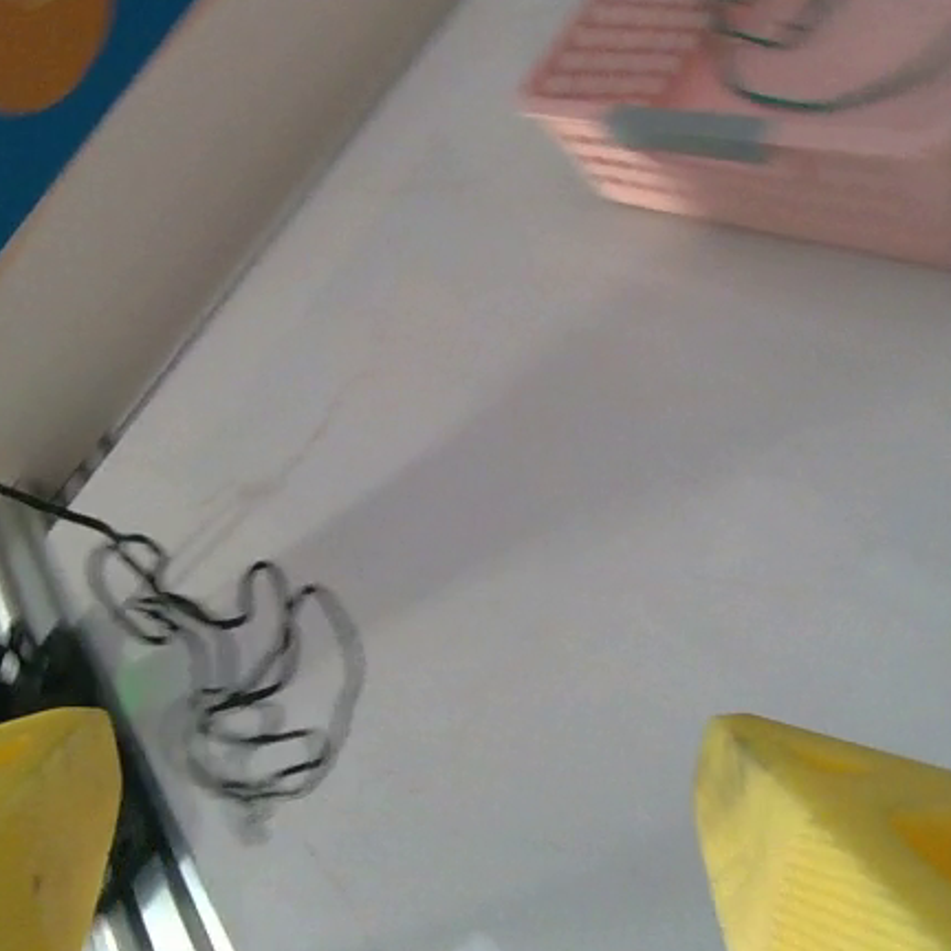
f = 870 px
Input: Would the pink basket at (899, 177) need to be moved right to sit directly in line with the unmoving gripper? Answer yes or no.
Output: no
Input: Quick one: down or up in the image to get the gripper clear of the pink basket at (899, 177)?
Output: down
